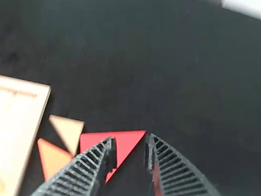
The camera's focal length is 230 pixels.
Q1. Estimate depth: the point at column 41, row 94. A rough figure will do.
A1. Roughly 23 cm.

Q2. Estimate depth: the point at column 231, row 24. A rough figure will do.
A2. Roughly 33 cm.

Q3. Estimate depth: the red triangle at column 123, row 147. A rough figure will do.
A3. Roughly 23 cm.

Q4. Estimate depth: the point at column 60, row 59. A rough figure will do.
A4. Roughly 25 cm.

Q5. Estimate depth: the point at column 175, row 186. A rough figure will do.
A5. Roughly 9 cm.

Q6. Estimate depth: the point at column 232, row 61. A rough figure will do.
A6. Roughly 30 cm.

